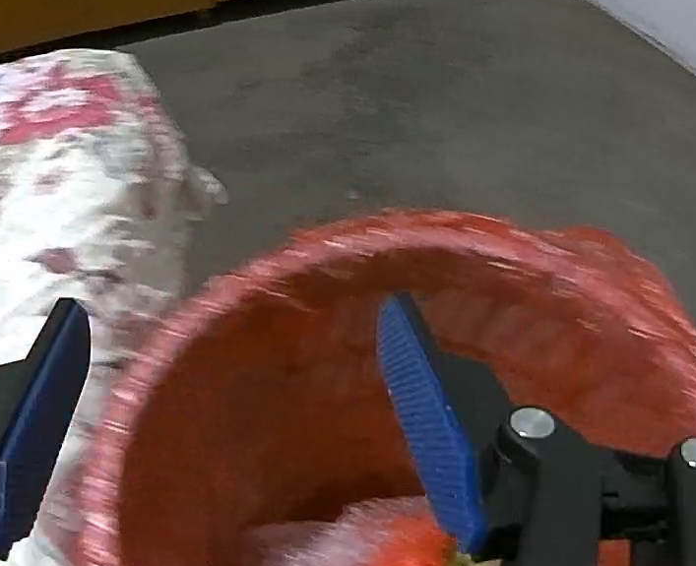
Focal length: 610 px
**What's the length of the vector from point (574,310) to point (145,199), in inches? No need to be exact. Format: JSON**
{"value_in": 12}

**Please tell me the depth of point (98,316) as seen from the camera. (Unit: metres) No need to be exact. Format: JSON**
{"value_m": 0.30}

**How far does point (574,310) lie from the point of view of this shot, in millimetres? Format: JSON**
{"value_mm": 304}

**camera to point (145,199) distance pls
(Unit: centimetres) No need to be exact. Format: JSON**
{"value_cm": 41}

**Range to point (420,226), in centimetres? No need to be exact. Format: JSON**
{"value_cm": 33}

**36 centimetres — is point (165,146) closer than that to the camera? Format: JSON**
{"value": false}

